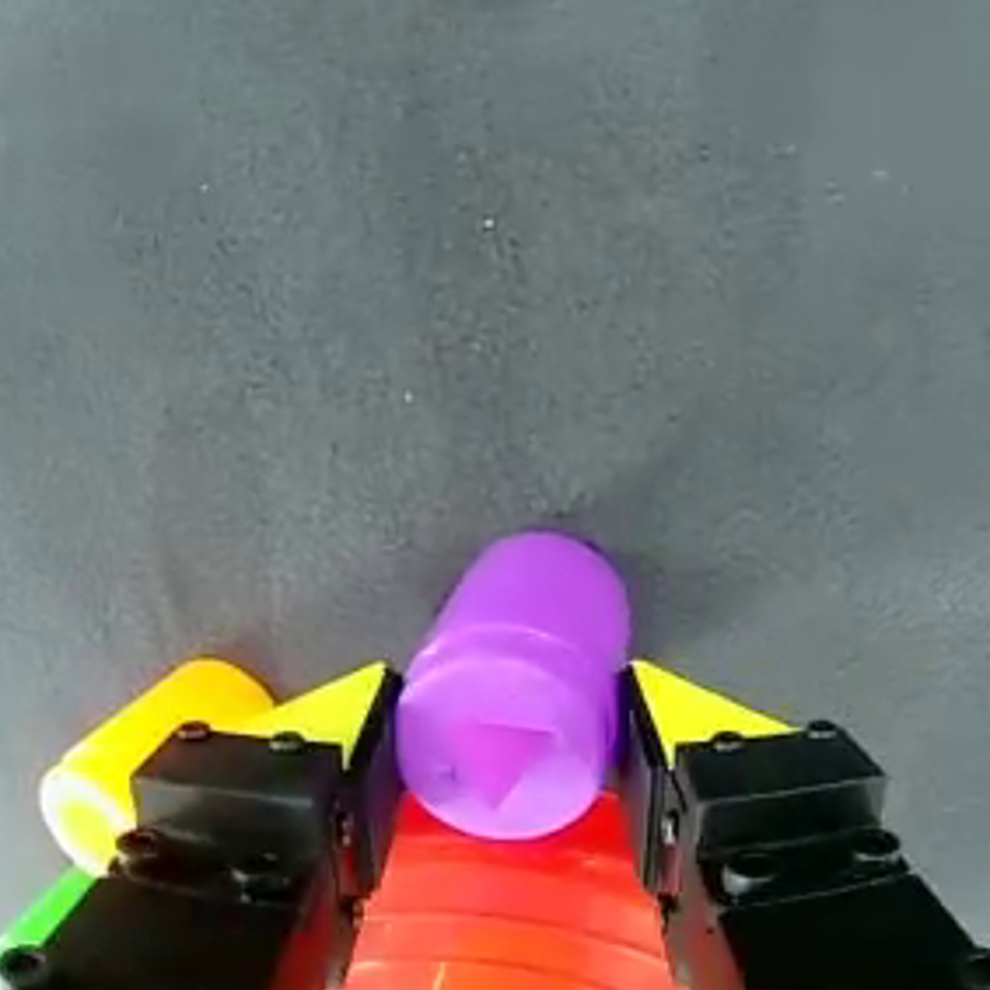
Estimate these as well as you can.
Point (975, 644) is 0.000 meters above the tabletop.
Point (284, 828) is 0.076 meters above the tabletop.
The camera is 0.134 meters above the tabletop.
